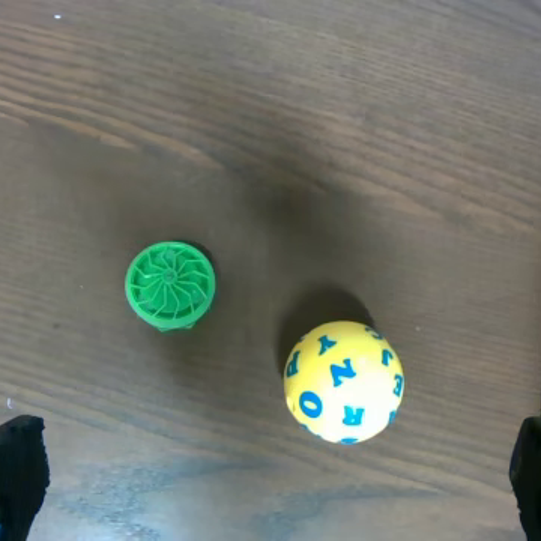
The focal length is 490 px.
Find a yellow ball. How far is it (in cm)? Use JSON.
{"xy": [344, 380], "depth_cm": 24.4}
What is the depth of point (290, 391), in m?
0.26
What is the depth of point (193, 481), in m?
0.28
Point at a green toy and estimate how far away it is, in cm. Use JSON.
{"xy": [170, 277], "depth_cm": 28.5}
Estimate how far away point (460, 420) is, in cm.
31.1
